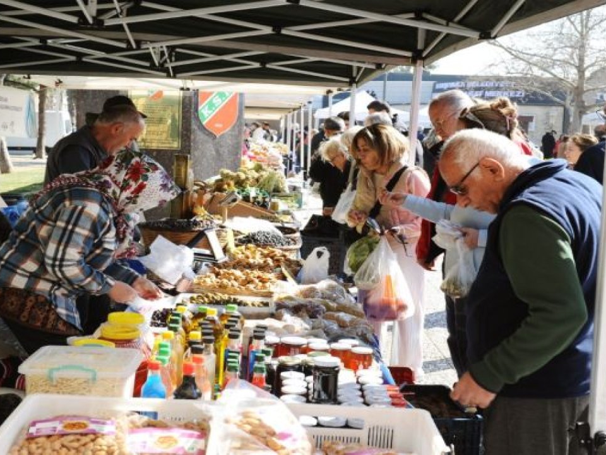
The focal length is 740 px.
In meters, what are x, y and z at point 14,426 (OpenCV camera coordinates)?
(-0.72, 0.50, 1.84)

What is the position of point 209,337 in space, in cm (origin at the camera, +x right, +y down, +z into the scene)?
(-33, 39, 263)

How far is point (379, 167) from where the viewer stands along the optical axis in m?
4.90

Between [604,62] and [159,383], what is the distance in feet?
86.8

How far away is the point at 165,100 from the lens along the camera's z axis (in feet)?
39.8

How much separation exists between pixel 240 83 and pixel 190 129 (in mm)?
5080

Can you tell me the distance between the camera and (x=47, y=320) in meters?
3.15

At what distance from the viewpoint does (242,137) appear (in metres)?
14.4

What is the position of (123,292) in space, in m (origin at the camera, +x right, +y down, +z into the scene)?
(-0.76, 0.27, 3.11)

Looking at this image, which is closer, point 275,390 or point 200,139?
point 275,390

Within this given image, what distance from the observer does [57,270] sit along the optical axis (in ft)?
9.62

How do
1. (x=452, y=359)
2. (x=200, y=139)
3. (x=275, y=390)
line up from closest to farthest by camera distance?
(x=275, y=390) < (x=452, y=359) < (x=200, y=139)

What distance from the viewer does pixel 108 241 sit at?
305cm

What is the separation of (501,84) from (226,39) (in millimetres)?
36573

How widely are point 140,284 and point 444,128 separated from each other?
224 centimetres

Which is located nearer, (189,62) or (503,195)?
(503,195)

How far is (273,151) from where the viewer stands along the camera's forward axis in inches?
771

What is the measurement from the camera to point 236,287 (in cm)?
451

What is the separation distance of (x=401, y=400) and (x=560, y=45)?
2649 cm

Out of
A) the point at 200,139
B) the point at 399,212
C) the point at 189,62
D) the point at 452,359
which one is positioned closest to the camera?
the point at 452,359

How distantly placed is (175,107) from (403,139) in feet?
26.0

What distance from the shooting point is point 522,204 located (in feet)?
6.94

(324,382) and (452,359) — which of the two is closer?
(324,382)
